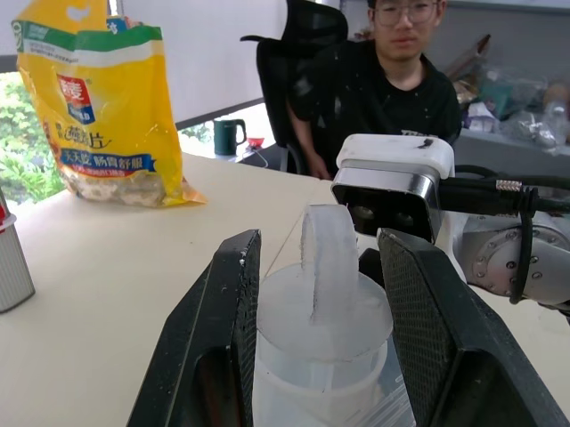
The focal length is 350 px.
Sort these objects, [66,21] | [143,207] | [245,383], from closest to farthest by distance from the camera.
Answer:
[245,383] → [66,21] → [143,207]

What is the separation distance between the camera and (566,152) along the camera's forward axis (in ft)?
4.091

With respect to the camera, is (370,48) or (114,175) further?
(370,48)

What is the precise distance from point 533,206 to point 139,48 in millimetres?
459

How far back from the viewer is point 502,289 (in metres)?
0.214

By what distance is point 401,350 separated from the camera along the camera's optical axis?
88mm

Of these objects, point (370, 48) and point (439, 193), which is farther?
point (370, 48)

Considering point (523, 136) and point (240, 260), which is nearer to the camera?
point (240, 260)

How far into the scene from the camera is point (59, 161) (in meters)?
0.506

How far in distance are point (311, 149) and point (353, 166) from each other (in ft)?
3.100

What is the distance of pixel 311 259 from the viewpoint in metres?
0.099

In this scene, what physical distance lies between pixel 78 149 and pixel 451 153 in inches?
19.24

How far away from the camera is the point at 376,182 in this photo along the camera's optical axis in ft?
0.446

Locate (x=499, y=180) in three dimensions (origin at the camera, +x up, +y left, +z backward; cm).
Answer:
(1.3, -7.8, -12.6)

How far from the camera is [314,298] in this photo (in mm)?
95

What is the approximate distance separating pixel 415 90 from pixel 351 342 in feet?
3.196

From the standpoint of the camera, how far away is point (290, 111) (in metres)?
1.055

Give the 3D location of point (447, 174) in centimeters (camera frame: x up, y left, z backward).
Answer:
(1.5, -6.1, -13.0)

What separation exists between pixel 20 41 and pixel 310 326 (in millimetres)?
577

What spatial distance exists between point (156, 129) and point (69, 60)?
0.414 ft

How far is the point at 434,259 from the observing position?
78 mm

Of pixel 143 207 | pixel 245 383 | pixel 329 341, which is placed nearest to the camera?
pixel 245 383

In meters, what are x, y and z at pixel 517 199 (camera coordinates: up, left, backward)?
(0.006, -0.083, -0.122)
